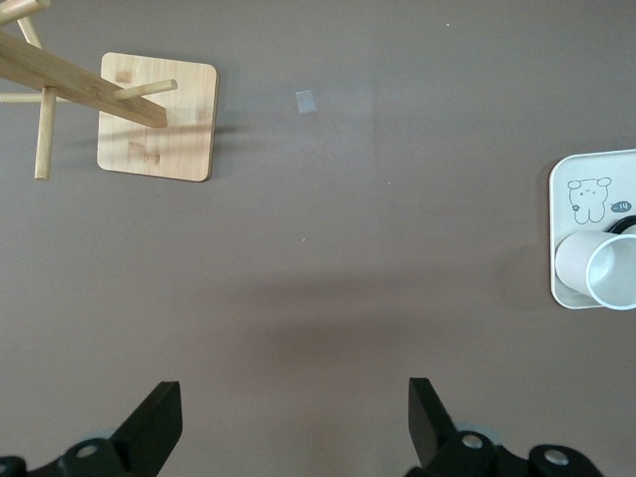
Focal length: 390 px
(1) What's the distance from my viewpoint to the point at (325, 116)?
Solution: 540 mm
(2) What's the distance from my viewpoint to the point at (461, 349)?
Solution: 572 mm
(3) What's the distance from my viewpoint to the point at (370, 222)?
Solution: 555 mm
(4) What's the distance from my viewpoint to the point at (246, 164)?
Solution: 553 mm
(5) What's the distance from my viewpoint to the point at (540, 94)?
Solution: 525 mm
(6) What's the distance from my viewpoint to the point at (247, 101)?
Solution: 542 mm
